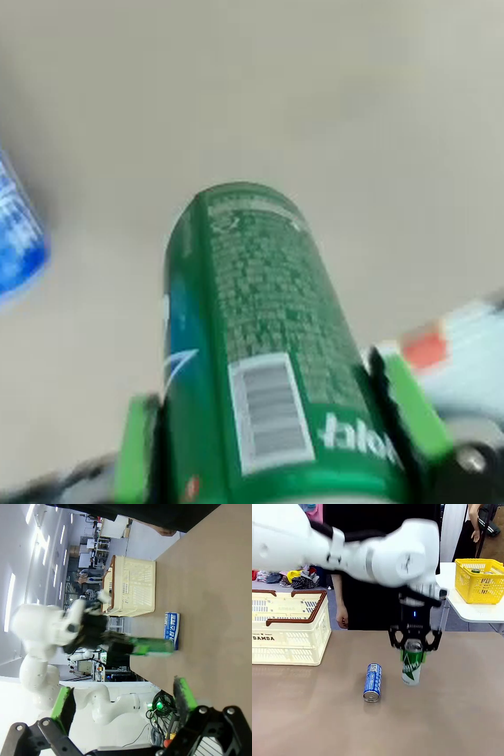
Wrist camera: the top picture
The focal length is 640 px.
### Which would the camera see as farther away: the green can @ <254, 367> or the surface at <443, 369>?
the surface at <443, 369>

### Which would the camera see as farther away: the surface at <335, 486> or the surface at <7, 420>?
the surface at <7, 420>

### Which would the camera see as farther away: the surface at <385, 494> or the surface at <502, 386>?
the surface at <502, 386>

